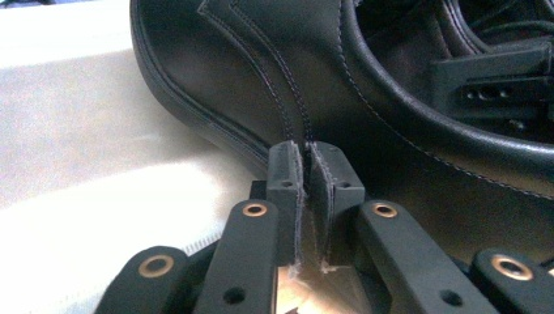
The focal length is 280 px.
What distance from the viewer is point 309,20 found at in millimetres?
89

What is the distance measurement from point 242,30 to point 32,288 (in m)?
0.148

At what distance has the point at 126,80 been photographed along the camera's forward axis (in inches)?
8.73

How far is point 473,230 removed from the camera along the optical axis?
0.267 feet

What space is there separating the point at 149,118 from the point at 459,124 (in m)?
0.188

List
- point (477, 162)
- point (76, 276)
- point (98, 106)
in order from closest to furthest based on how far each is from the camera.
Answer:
1. point (477, 162)
2. point (76, 276)
3. point (98, 106)

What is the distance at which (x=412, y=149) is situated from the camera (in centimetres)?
8.1

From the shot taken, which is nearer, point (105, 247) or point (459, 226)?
point (459, 226)

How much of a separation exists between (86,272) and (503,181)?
16.9 cm

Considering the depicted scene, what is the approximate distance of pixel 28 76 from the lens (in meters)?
0.214

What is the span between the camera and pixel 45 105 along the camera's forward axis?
0.650ft

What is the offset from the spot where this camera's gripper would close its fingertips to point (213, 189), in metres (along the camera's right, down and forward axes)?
(-0.048, 0.012, 0.056)

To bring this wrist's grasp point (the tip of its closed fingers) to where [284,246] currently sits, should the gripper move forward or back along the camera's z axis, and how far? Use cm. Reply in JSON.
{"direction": "back", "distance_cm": 3.4}

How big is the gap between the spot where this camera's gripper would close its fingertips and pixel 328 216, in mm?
37

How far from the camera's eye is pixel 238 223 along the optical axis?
0.066 metres

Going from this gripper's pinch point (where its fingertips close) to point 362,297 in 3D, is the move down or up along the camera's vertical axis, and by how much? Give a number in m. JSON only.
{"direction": "down", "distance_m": 0.027}

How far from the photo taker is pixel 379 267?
6.1cm

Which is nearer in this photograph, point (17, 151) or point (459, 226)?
point (459, 226)

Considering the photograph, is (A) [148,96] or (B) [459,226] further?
(A) [148,96]

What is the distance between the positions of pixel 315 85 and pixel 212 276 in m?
0.067

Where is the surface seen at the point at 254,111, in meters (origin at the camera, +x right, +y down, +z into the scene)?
(-0.010, -0.019, 0.119)

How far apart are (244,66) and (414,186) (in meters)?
0.074

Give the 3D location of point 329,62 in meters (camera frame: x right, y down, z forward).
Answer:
(0.016, -0.029, 0.088)

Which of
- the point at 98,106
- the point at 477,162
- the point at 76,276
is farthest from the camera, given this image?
the point at 98,106

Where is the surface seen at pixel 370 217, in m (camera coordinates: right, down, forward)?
(0.023, 0.015, 0.069)

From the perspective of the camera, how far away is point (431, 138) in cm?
7.6

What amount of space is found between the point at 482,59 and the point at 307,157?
0.064 m
